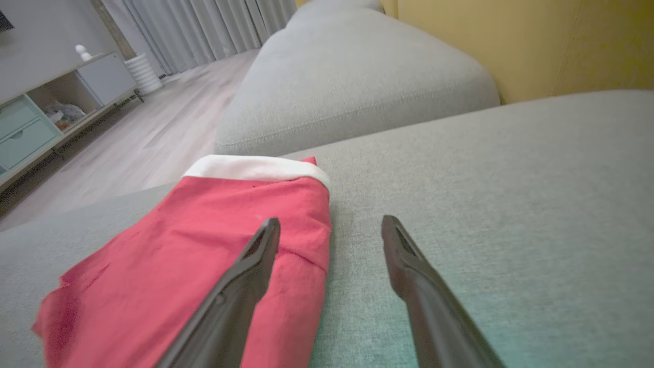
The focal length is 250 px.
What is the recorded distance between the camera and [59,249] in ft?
0.885

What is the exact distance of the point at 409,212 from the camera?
7.11 inches

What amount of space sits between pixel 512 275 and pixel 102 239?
358 mm

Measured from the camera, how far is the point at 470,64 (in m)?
0.451

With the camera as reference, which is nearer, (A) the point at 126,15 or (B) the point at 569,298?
(B) the point at 569,298

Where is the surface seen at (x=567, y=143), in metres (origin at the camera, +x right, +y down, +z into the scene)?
(0.201, -0.051, 0.202)

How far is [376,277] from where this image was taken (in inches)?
5.86

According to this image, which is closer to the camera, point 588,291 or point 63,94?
point 588,291

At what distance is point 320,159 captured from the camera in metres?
0.273

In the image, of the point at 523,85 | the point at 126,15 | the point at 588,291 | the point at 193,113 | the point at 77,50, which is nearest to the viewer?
the point at 588,291

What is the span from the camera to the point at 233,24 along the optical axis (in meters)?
2.917

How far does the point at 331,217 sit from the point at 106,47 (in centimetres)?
361.3

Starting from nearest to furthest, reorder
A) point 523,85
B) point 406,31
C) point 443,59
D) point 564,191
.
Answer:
point 564,191 → point 523,85 → point 443,59 → point 406,31

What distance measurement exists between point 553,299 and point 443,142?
0.165 meters

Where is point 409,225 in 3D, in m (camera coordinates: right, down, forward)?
(0.056, 0.014, 0.172)

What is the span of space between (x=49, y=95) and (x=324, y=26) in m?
2.460

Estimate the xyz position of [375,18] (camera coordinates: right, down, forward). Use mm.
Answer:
(162, -631, 836)

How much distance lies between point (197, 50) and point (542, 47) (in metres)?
3.755

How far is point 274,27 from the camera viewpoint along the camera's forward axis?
9.714ft

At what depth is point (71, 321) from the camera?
0.475 ft

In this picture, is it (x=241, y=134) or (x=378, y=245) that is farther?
(x=241, y=134)

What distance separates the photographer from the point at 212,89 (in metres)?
2.154

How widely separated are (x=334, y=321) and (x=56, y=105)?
2.884 meters
